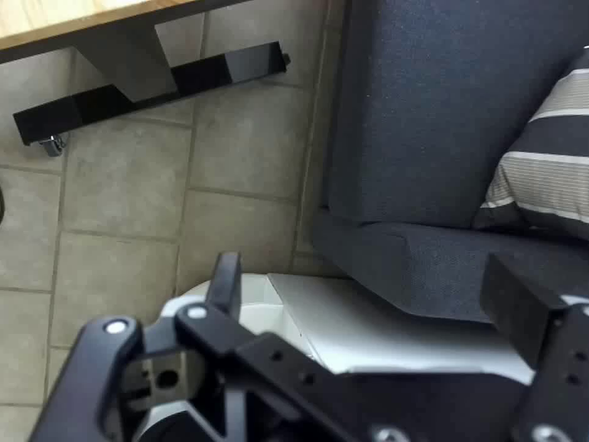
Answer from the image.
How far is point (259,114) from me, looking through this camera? around 117.8 cm
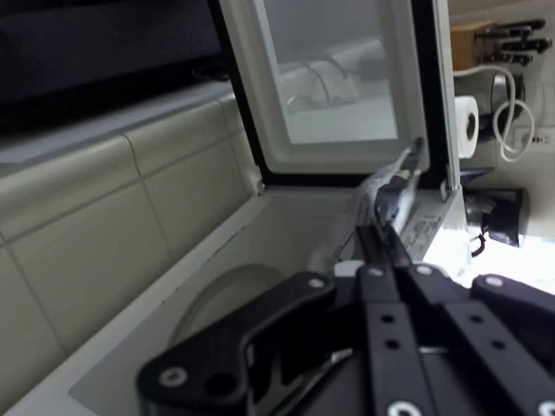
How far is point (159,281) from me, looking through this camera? around 50.2 cm
